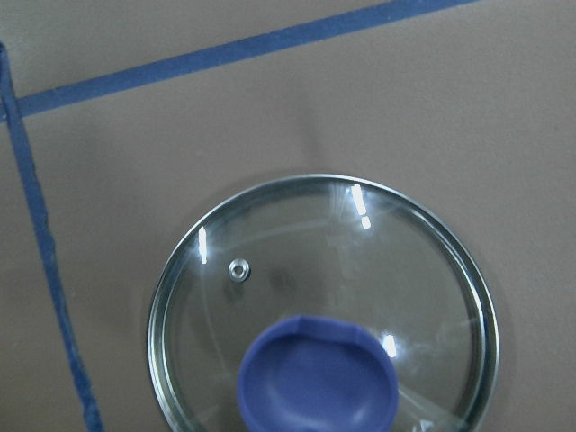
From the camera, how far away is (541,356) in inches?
8.24

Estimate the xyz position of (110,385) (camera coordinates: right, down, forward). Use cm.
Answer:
(-9.6, 9.0, 22.4)

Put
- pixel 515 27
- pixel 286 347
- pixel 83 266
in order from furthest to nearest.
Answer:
pixel 83 266 > pixel 515 27 > pixel 286 347

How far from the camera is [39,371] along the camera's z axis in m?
0.226

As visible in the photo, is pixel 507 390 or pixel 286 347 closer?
pixel 286 347

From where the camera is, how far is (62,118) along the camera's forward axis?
0.217 metres

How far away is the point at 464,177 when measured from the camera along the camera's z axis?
0.678ft

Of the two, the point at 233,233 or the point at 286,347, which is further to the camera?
the point at 233,233

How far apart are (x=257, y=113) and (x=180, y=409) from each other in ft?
0.524

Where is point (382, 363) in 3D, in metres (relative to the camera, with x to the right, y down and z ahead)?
(0.036, 0.056, 0.163)

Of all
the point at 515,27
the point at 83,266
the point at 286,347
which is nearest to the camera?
the point at 286,347

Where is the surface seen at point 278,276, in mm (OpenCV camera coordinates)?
(-5, 30, 215)

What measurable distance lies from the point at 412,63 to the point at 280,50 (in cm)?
6.5

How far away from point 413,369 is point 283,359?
81 mm

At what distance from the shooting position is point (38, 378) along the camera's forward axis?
0.226 meters

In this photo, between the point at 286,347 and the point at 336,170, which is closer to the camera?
the point at 286,347

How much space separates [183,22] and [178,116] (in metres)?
0.047

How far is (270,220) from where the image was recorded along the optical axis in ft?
0.699

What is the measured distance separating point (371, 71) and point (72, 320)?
0.202 metres

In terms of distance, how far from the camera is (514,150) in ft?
0.671

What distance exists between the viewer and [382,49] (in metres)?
0.205

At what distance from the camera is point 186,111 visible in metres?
0.213

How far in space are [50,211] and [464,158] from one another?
0.214 metres
